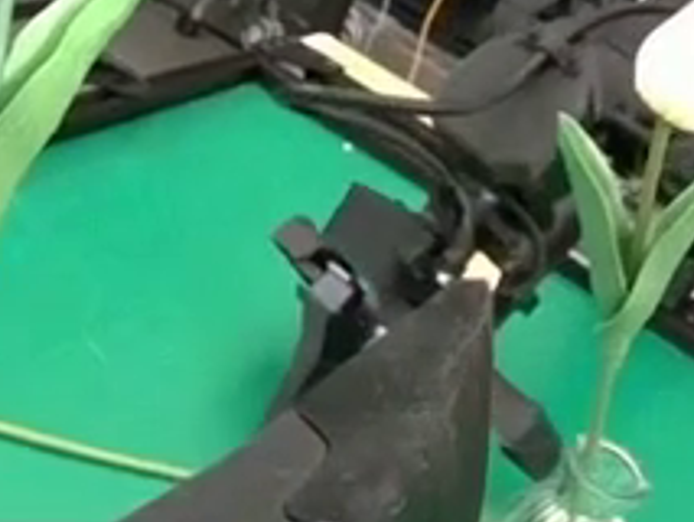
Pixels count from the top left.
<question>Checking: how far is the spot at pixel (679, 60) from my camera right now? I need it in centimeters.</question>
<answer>Roughly 30.7 cm.</answer>
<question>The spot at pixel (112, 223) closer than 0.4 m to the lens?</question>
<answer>No.</answer>
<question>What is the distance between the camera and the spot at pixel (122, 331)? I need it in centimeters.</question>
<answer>Roughly 55.0 cm.</answer>
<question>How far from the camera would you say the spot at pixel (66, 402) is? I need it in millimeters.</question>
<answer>Roughly 499 mm.</answer>
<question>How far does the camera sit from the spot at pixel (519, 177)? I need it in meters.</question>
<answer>Roughly 0.446 m.</answer>
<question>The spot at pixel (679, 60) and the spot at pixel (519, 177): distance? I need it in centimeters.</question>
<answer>Roughly 14.4 cm.</answer>
